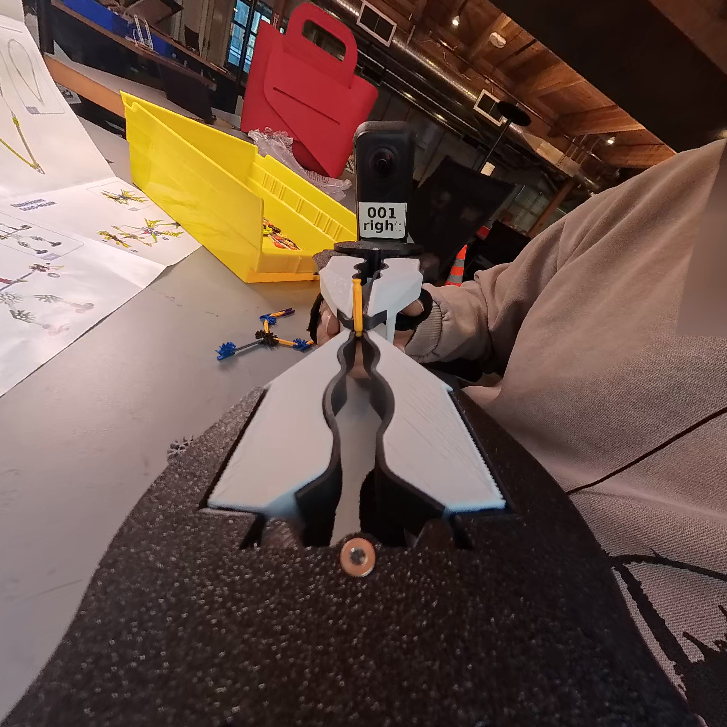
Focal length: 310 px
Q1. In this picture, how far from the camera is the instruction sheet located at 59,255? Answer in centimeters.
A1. 26.2 centimeters.

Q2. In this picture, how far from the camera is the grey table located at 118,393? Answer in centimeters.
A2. 19.4 centimeters.

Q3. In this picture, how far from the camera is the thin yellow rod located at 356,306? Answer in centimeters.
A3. 13.8 centimeters.

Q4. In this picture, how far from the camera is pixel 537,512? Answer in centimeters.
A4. 6.3 centimeters.

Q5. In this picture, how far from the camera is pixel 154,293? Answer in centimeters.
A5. 28.3 centimeters.

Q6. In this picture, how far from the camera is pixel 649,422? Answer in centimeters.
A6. 18.2 centimeters.

